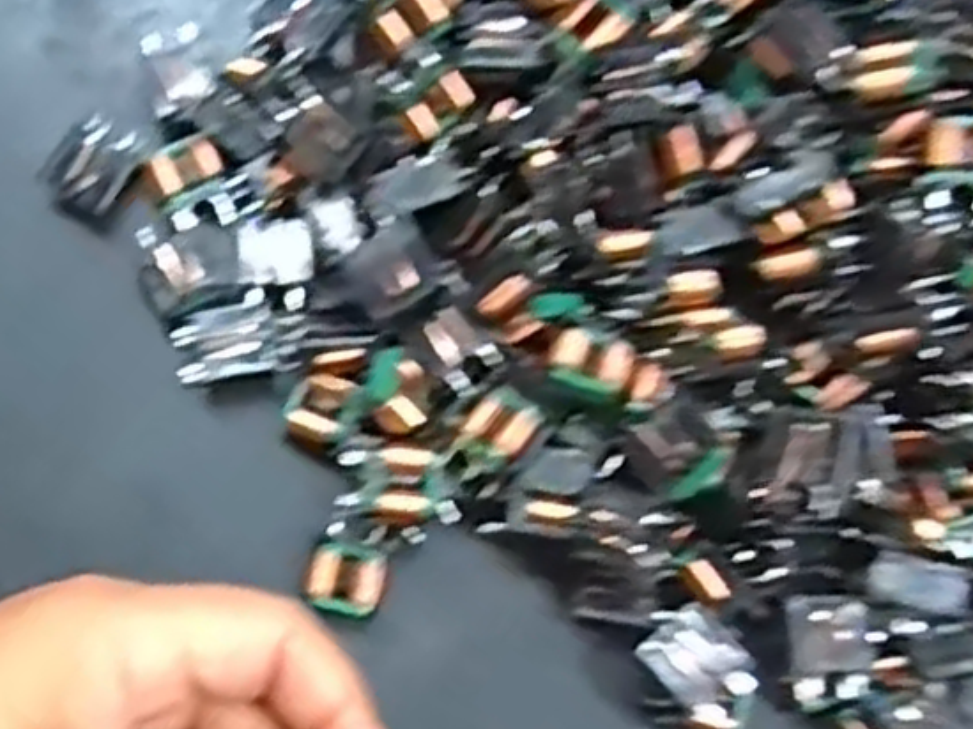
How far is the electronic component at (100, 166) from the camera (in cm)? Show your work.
Endpoints: (118, 123), (65, 215)
Physical span ≈ 2.7 cm
Apparent span = sqrt((118 - 65)^2 + (215 - 123)^2) = 106 px
Focal length ≈ 1240 px
Distance from the camera = focal length * physical span / apparent span = 1240 * 2.7 / 106 = 31.6 cm
